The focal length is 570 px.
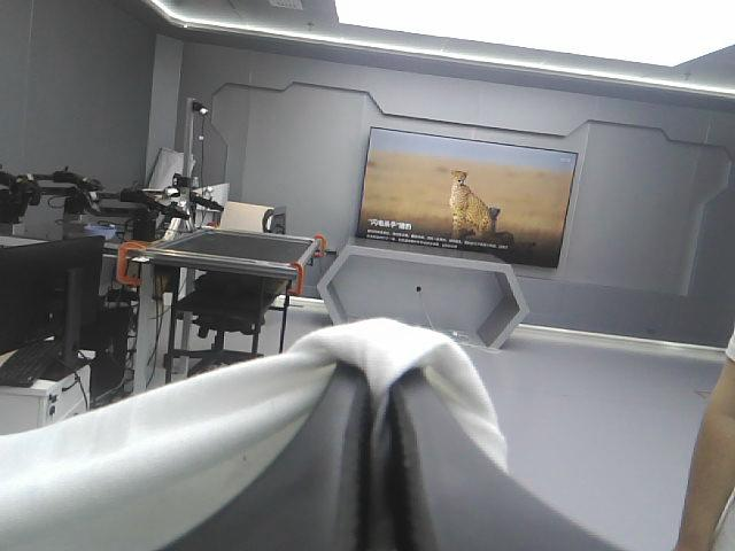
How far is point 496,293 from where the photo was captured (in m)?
4.34

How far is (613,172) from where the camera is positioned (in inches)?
177.48

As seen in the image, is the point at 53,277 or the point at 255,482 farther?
the point at 53,277

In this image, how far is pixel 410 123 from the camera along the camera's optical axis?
462.9cm

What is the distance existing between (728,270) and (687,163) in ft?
2.97

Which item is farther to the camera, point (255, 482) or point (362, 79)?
point (362, 79)

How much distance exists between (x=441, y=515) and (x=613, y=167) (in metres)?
4.89

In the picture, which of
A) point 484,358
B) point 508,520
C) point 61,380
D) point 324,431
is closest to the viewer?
point 508,520

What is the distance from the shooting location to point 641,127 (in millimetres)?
4470

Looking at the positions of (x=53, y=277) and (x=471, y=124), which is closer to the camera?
(x=53, y=277)

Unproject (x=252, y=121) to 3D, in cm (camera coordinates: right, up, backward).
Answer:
(-94.7, 106.2, -471.5)

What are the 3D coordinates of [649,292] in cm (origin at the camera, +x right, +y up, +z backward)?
(226.2, -34.6, -457.0)

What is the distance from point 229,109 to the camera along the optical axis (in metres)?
4.74

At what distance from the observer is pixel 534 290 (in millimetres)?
4659

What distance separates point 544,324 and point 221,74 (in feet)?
11.10

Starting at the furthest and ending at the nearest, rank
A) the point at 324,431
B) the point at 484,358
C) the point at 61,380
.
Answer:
the point at 484,358, the point at 61,380, the point at 324,431

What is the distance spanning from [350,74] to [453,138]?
0.98 m

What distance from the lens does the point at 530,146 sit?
14.959 ft

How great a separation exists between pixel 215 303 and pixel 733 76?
13.477 ft

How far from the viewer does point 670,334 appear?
4.59 m

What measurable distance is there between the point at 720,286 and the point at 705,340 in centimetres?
44.6

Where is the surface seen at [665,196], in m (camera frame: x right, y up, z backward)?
(2.347, 0.409, -4.489)

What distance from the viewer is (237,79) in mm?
4718
